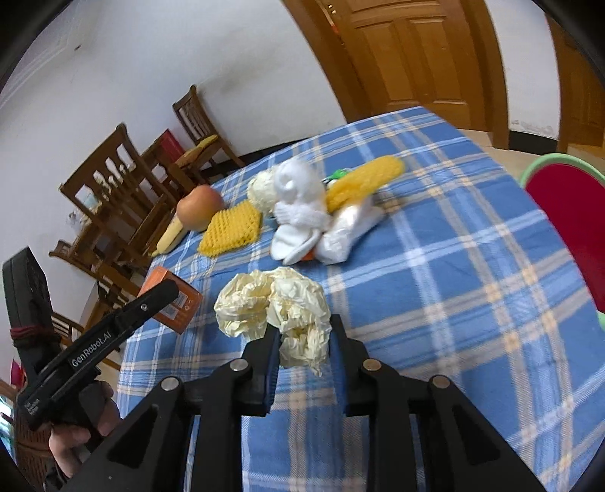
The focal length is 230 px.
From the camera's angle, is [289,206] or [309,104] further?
[309,104]

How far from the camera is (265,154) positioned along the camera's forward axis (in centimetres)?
172.0

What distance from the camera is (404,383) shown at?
0.225 feet

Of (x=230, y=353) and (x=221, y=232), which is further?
(x=221, y=232)

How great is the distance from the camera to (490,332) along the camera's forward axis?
0.108m

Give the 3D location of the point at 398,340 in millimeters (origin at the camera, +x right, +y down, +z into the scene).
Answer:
(62, 50, 137)

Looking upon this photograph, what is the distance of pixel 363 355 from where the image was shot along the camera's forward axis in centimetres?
8.4

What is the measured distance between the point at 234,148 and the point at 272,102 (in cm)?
64.1

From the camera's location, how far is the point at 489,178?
0.167 m

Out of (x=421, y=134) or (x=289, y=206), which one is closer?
(x=289, y=206)

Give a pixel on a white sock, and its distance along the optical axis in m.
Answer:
[299,212], 0.164 m

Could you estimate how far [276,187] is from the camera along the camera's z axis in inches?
6.29

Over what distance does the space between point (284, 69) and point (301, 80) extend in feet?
0.401

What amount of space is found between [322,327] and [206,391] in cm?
6.0

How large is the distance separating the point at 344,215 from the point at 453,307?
0.108m

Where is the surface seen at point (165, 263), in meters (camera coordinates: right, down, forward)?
(-0.236, 0.000, 0.350)

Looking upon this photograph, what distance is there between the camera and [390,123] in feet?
0.996

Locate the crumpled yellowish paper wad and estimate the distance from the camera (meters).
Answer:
(276, 307), 0.103 meters

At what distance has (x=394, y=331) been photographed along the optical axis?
142 mm
